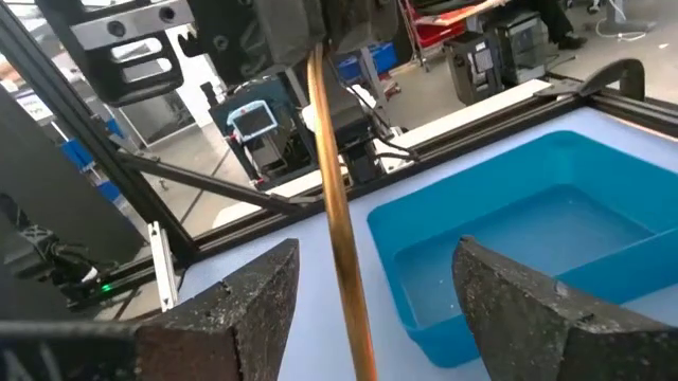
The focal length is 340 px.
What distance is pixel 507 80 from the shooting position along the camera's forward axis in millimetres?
2702

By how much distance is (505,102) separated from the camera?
64.2 cm

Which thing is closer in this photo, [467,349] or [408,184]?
[467,349]

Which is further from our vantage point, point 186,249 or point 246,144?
point 246,144

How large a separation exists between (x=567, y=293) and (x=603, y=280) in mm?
243

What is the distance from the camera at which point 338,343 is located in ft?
1.16

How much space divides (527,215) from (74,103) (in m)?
0.64

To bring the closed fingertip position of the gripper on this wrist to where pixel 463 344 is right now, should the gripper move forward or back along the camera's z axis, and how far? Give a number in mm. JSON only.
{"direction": "forward", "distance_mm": 159}

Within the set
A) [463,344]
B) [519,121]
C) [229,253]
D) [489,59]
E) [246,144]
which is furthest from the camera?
[246,144]

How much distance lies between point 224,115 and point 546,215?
8.610ft

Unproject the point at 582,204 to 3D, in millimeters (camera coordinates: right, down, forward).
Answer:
(264, 13, 370)

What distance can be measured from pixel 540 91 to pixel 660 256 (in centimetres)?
41.4

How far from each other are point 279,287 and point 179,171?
0.54 meters

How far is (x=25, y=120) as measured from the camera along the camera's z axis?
8.402 feet

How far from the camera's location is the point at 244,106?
8.446 ft

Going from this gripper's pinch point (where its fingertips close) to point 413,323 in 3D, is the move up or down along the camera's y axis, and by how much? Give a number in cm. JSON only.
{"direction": "down", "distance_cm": 10.7}

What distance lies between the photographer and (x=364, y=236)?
490 mm

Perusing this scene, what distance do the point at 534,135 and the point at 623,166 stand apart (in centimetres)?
21.0

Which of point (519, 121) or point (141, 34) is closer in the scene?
point (141, 34)

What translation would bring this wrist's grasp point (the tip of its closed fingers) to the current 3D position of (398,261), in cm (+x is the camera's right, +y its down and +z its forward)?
(6.0, 6.5, 30.5)

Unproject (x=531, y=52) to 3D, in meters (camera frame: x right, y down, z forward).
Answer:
(1.459, -1.078, 2.591)

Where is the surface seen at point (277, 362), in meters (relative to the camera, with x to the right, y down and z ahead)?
(-0.016, 0.042, 0.084)

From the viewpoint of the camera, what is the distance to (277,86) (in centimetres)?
255.8

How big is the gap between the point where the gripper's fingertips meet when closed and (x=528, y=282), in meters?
0.05

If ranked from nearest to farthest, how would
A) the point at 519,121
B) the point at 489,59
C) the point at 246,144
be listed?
the point at 519,121
the point at 489,59
the point at 246,144

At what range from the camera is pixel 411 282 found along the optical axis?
0.38m

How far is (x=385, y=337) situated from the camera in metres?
0.34
